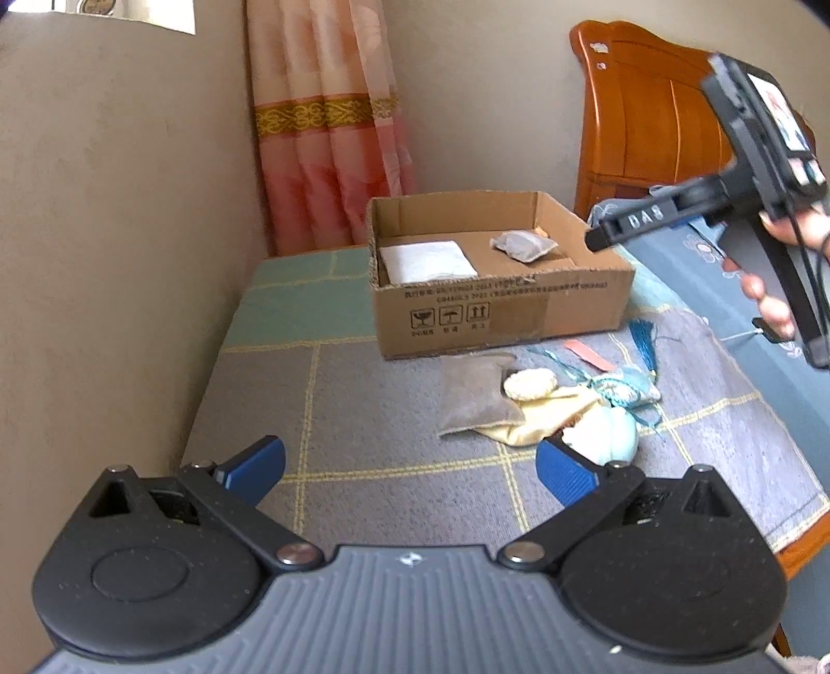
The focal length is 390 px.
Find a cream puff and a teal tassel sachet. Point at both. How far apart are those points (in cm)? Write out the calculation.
Cream puff: pixel (528, 384), depth: about 27.7 cm
Teal tassel sachet: pixel (627, 387), depth: about 28.7 cm
Gap across the image: about 9.4 cm
Depth gap = 28.7 - 27.7 = 1.0 cm
Distance = sqrt(gap across the image^2 + depth gap^2) = sqrt(9.4^2 + 1.0^2) = 9.5 cm
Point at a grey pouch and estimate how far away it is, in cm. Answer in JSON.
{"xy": [477, 400], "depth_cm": 28.5}
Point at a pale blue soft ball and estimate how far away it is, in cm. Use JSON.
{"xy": [613, 433], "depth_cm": 22.6}
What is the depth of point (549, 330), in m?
0.356
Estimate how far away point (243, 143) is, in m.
0.572
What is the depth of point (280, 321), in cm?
40.9
